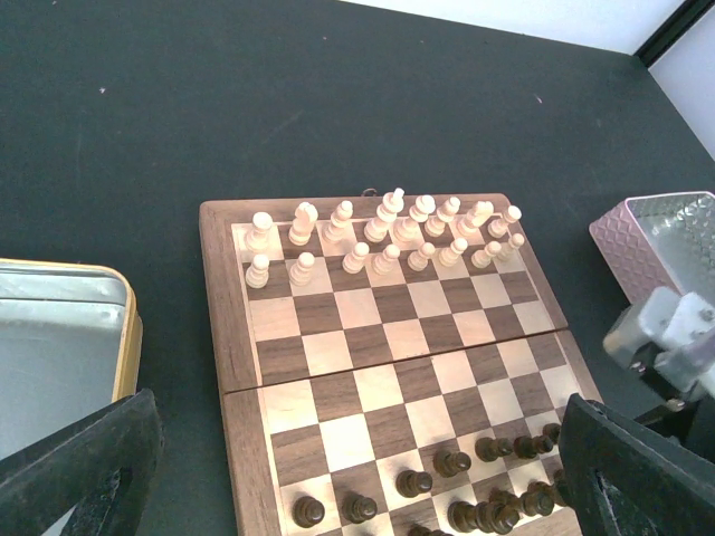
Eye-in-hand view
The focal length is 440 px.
[request] Going 0.077 m along the direction the fingers point: short of the small dark pawn at <450, 463> still? Return JSON.
[reply] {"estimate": true}
[request] Which direction, left or right, aligns the end effector with the small dark pawn at <450, 463>? Return JSON.
[reply] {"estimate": "right"}
[request] As viewed from the wrist camera, by how much is the small dark pawn at <450, 463> above or below the gripper's line? Answer in m. Return JSON. Use signs: + is down.
[reply] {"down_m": 0.156}
